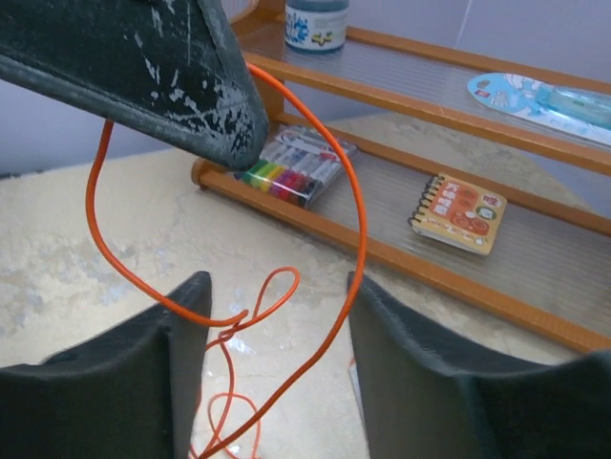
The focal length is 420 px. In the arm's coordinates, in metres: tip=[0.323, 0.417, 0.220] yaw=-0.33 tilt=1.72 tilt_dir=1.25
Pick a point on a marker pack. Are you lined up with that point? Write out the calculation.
Marker pack: pixel (296, 169)
Going straight down, the gripper lands: below the picture
Offset right in the picture ~ 0.018 m
Offset up in the picture ~ 0.315 m
Picture right, in the arm's axes = (cos(yaw), sin(yaw)) = (cos(-0.33), sin(-0.33)) = (0.946, -0.324)
Picture up, in the arm's axes = (-sin(yaw), cos(yaw)) = (0.324, 0.946)
Move = offset right * picture right + offset up * picture up = 0.018 * (0.946, -0.324) + 0.315 * (0.324, 0.946) = (0.119, 0.292) m
Target = tip + move = (0.323, 0.417) + (0.119, 0.292) = (0.442, 0.709) m
Distance to move = sqrt(0.119**2 + 0.292**2) = 0.315 m
Lined up (within 0.02 m)? 0.315 >= 0.02, so no
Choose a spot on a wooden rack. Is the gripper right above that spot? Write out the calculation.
Wooden rack: pixel (577, 277)
Going straight down, the gripper lands: below the picture
Offset right in the picture ~ 0.300 m
Offset up in the picture ~ 0.178 m
Picture right, in the arm's axes = (cos(yaw), sin(yaw)) = (cos(-0.33), sin(-0.33)) = (0.946, -0.324)
Picture up, in the arm's axes = (-sin(yaw), cos(yaw)) = (0.324, 0.946)
Move = offset right * picture right + offset up * picture up = 0.300 * (0.946, -0.324) + 0.178 * (0.324, 0.946) = (0.341, 0.071) m
Target = tip + move = (0.323, 0.417) + (0.341, 0.071) = (0.664, 0.488) m
Distance to move = sqrt(0.341**2 + 0.071**2) = 0.348 m
Lined up (within 0.02 m)? 0.348 >= 0.02, so no
